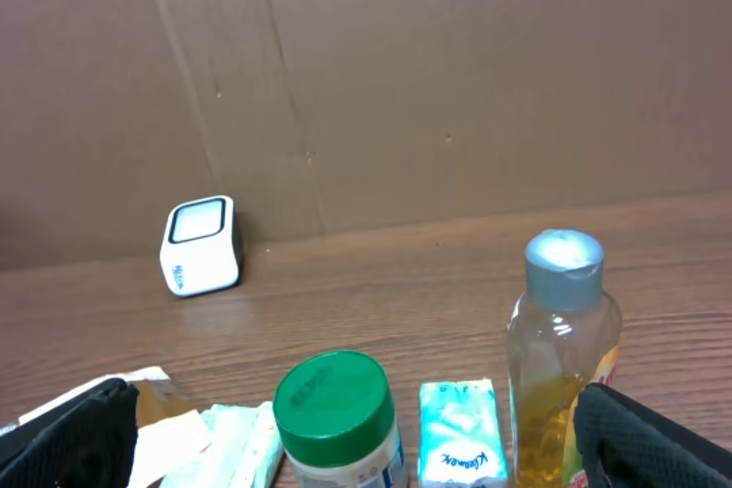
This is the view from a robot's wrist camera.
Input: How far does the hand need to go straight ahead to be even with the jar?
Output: Something like 9.9 cm.
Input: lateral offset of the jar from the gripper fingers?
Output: From here, 1.7 cm to the left.
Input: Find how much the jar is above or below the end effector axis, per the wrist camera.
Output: A correction of 10.4 cm down.
